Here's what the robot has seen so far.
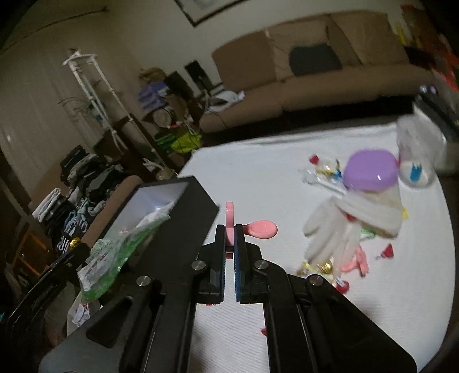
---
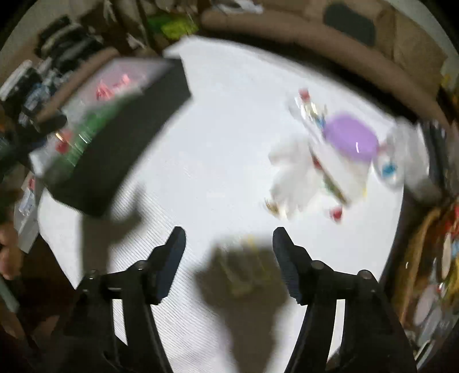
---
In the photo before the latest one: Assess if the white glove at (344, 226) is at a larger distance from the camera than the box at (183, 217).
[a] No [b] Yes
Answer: [a]
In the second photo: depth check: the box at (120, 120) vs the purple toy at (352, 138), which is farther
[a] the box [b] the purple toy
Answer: [b]
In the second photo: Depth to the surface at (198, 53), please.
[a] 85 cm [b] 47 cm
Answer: [b]
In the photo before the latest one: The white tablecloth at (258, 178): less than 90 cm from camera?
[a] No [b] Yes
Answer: [b]
